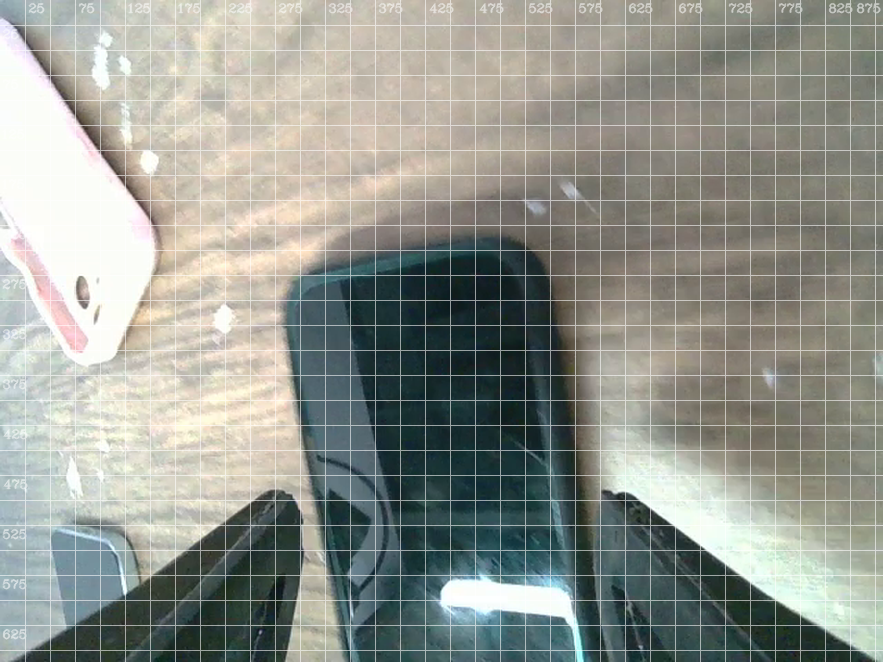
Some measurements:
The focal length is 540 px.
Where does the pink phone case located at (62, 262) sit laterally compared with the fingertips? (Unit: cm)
17.5 cm left
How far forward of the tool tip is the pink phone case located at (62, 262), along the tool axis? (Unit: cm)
About 15.9 cm
